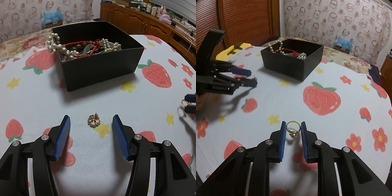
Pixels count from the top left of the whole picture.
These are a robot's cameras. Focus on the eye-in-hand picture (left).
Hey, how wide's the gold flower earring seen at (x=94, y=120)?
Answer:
1.6 cm
